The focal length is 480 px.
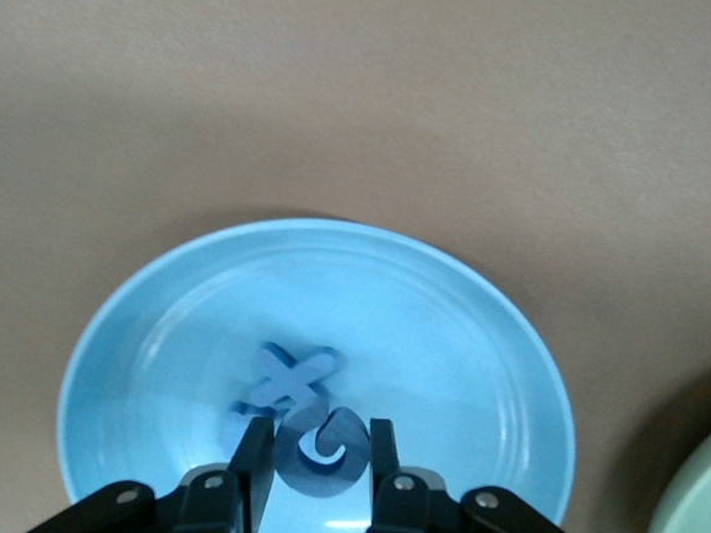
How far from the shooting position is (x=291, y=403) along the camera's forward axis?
19.0cm

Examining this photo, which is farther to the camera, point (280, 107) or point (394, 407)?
point (394, 407)

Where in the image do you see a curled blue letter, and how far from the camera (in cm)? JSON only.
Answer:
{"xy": [319, 451], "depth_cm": 14.8}

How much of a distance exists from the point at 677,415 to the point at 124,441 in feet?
0.763

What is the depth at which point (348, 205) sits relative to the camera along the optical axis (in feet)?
0.592

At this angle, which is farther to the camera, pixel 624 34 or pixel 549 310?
pixel 549 310

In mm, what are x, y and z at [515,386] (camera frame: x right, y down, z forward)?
(62, 47, 184)

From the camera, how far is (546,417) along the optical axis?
0.176 metres

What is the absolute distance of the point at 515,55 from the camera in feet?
0.546

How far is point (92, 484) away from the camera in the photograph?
18.7 centimetres

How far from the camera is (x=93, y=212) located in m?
0.183

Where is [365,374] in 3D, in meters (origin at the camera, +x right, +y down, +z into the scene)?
(0.004, 0.044, 0.192)

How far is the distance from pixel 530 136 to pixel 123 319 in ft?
0.530

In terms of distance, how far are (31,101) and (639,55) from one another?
217mm

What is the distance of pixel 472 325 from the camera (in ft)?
0.593

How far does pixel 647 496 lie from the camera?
210 mm

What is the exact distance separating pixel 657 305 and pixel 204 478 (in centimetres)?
17.7

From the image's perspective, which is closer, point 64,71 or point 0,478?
point 64,71
